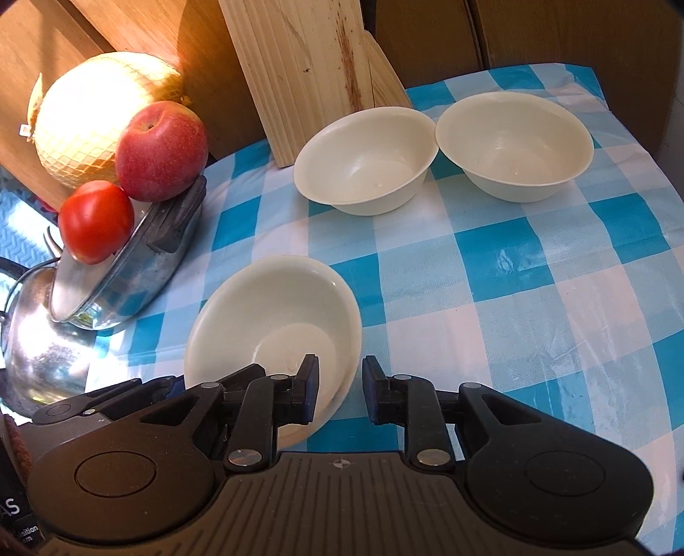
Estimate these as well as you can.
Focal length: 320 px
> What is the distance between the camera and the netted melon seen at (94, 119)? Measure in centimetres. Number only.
18.3
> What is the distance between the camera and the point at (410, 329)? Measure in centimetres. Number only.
18.9
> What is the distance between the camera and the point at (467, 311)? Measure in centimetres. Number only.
18.1
